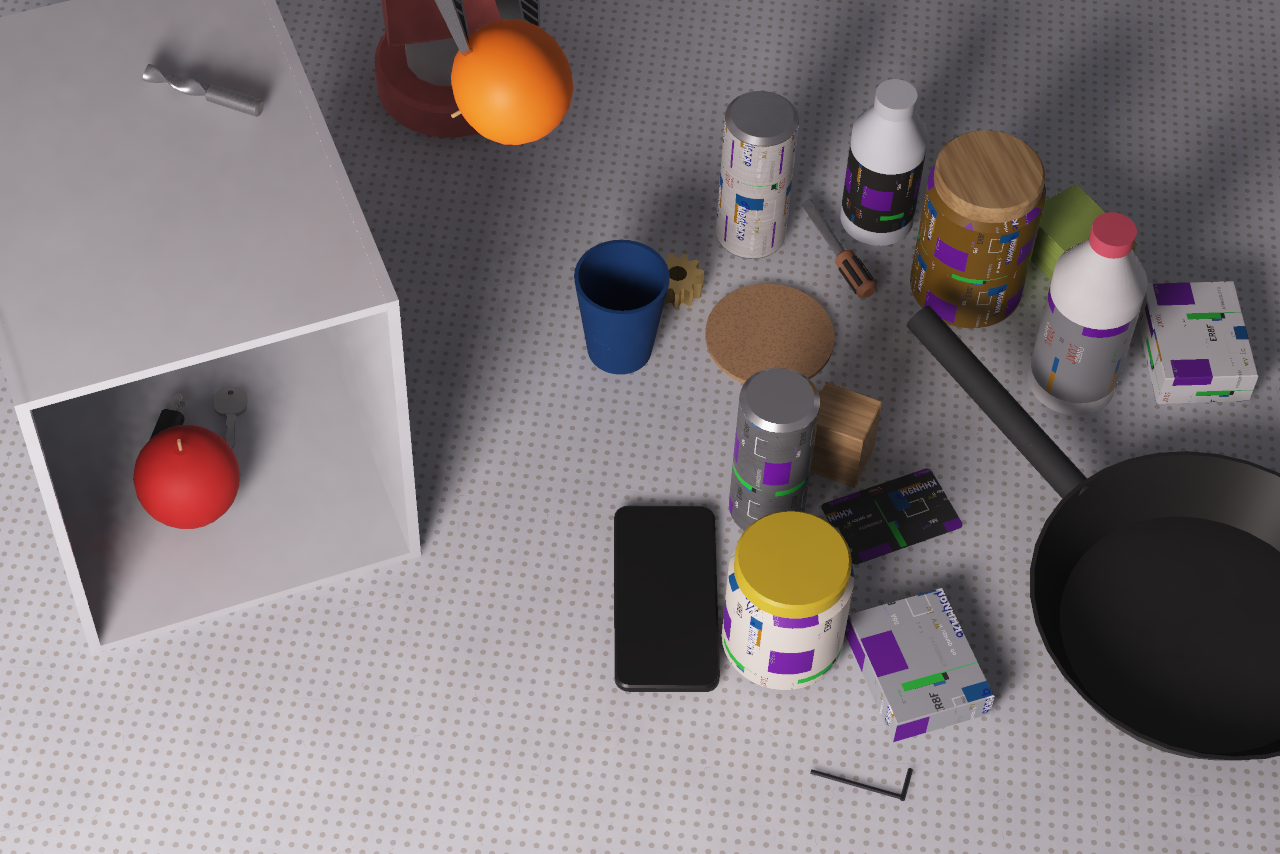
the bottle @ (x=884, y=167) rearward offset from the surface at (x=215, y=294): 0.33 m
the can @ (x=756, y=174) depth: 1.76 m
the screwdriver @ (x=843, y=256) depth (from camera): 1.82 m
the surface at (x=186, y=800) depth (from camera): 1.57 m
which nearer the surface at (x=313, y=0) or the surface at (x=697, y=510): the surface at (x=697, y=510)
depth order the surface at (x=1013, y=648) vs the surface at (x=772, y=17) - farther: the surface at (x=772, y=17)
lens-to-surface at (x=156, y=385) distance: 1.75 m
